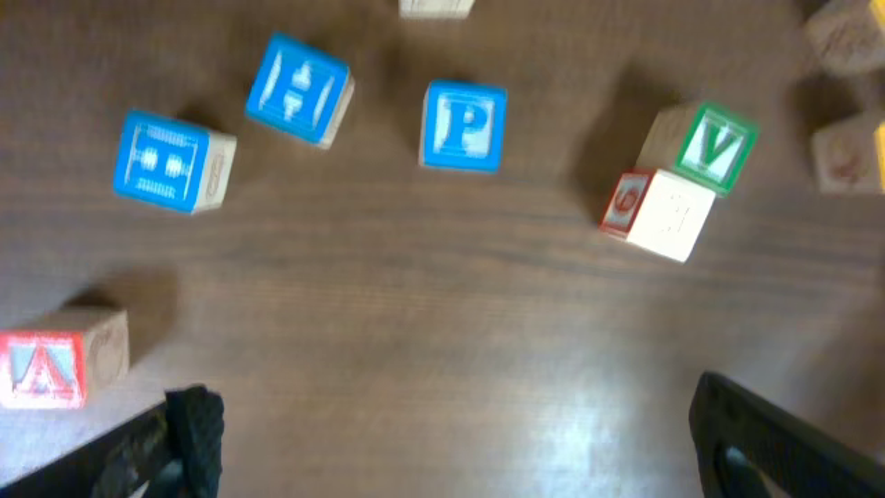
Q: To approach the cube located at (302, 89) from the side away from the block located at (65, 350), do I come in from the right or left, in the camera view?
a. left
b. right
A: b
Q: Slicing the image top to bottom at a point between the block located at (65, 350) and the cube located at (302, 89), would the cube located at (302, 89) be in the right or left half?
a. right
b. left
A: a
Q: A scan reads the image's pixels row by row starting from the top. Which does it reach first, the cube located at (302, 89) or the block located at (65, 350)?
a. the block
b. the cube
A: b
